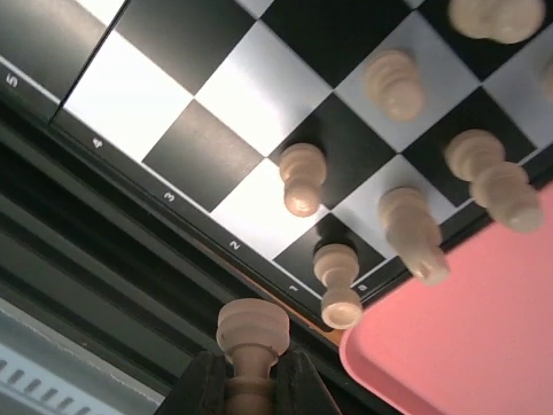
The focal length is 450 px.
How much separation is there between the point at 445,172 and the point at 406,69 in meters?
0.04

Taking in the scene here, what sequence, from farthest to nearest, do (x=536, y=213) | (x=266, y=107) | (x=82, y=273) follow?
1. (x=82, y=273)
2. (x=266, y=107)
3. (x=536, y=213)

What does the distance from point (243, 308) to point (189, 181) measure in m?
0.07

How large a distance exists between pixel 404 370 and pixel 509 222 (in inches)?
5.40

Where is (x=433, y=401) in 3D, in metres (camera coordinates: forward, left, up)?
(0.243, -0.084, -0.105)

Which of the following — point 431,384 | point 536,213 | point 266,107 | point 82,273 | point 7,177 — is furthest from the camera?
point 431,384

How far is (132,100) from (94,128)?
0.02m

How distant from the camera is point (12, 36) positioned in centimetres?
13.6

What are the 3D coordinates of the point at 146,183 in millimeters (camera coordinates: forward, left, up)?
(163, 48, 9)

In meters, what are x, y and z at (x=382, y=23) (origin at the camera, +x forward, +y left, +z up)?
(0.133, -0.031, 0.053)

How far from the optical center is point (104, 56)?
0.14 m

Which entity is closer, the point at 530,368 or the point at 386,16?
the point at 386,16

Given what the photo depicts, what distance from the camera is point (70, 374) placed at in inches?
9.51

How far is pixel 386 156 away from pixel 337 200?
0.075 feet

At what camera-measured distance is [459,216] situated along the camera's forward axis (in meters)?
0.17

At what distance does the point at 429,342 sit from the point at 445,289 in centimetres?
3.4

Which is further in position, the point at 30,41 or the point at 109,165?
the point at 109,165

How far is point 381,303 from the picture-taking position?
20.6cm

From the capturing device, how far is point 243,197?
0.17 m

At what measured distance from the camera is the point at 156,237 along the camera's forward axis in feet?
0.67

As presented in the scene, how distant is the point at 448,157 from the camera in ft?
0.50

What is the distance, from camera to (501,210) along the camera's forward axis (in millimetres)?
121

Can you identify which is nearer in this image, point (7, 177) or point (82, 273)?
point (7, 177)
